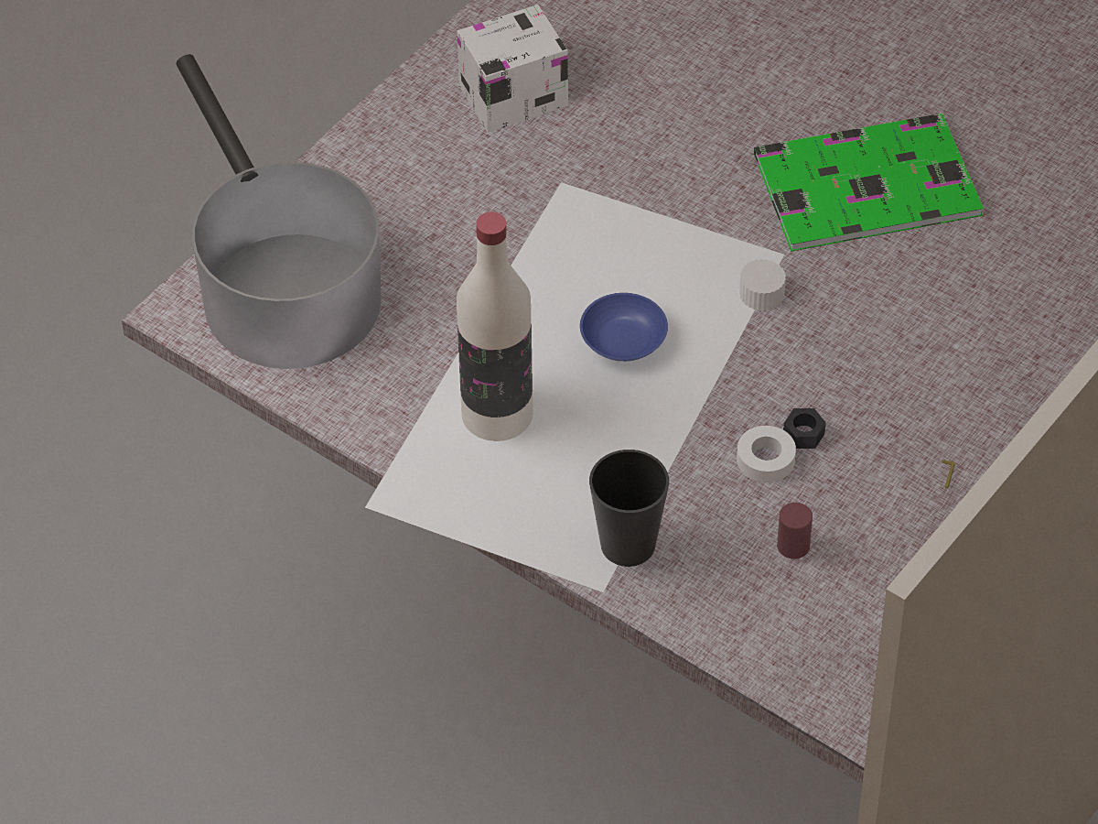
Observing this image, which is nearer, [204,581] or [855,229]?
[855,229]

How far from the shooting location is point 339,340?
355.0 cm

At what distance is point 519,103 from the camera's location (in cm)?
376.5

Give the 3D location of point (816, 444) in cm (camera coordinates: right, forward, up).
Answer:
(28.2, 348.5, -3.4)

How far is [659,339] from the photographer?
3.562m

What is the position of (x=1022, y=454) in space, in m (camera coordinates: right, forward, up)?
(0.441, 3.078, -0.040)

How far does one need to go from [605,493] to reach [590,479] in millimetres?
53

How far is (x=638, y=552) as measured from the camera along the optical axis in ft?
11.058

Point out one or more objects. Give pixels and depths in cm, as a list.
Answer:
- cup (629, 504): 340.4 cm
- pot (283, 253): 366.1 cm

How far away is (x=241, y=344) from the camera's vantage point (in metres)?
3.551

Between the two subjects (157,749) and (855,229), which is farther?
(157,749)

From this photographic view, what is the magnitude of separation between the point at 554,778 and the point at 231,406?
752mm

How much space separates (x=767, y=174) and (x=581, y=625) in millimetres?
833

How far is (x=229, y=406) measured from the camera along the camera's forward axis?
179.16 inches

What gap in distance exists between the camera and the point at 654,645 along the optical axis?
333.7 cm

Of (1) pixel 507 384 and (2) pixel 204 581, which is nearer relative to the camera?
(1) pixel 507 384

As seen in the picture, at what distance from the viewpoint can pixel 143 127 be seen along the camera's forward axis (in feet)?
16.025

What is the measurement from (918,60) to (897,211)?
251 millimetres
